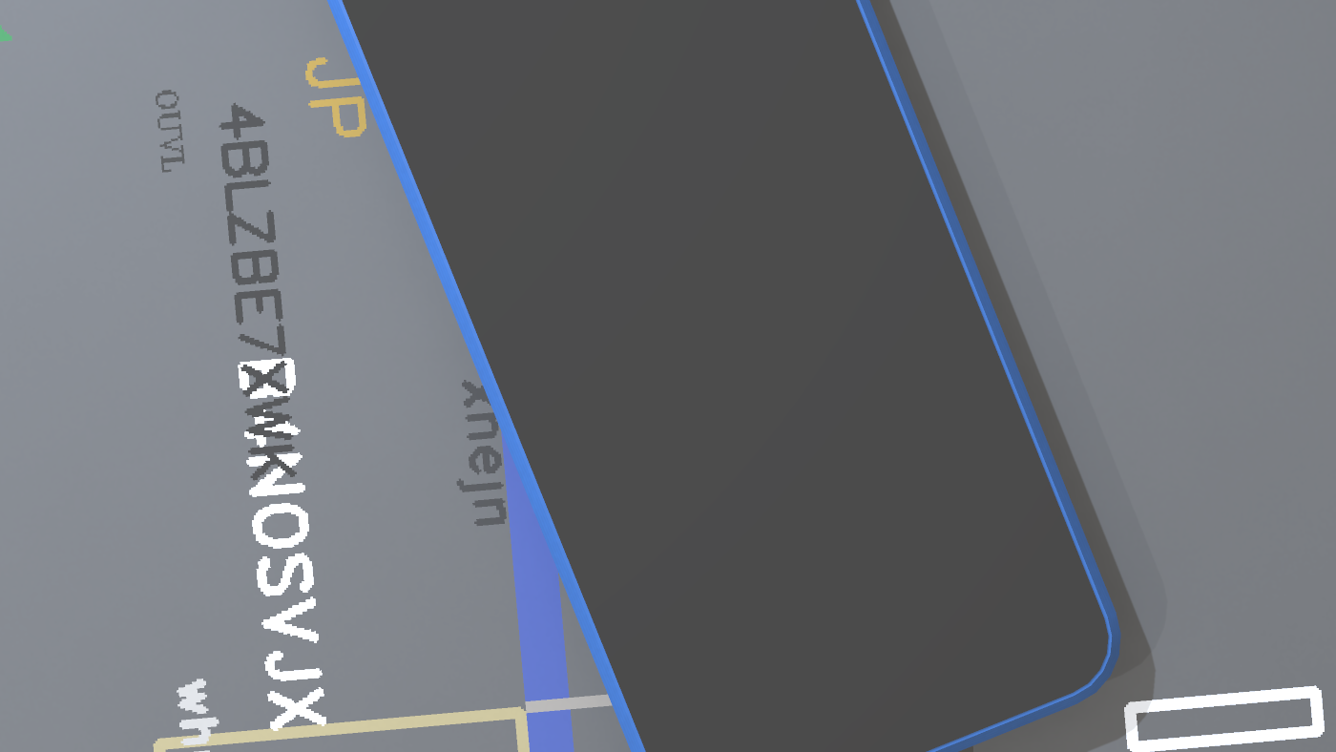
Q1. Tell me the distance from the camera to the point at (833,525). Reply in plain English.
A1. The z-distance from the camera to the point at (833,525) is 12.1 in.

Q2. I'd like the distance from the camera to the point at (64,90). Reply in plain English.
A2. The point at (64,90) sits 12.4 in from the camera.

Q3. Tell me how far into the scene the point at (651,505) sits, measured from the camera. Reply in plain English.
A3. From the viewpoint of this photo, the point at (651,505) is 12.1 in away.

